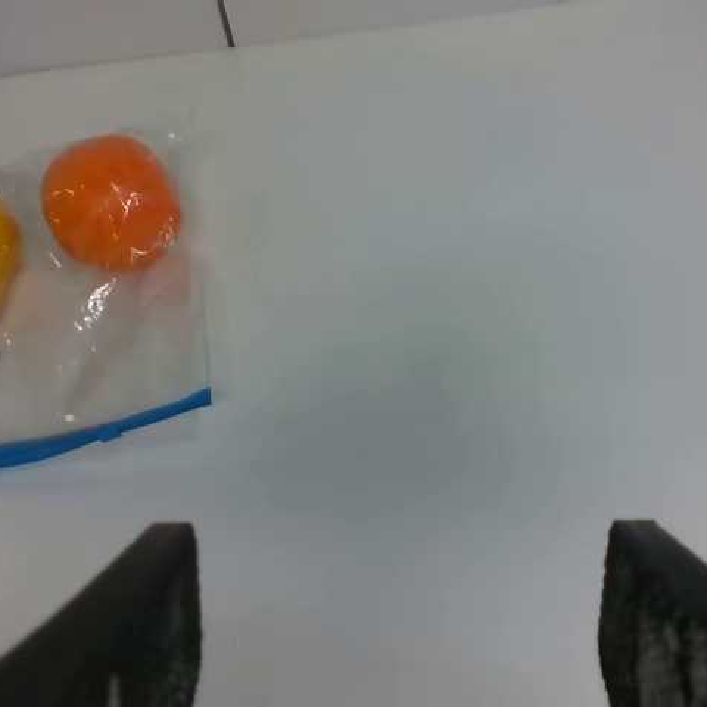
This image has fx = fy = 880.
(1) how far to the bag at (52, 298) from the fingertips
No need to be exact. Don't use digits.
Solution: forty-four centimetres
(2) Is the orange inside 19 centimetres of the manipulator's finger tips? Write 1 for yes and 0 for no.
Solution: 0
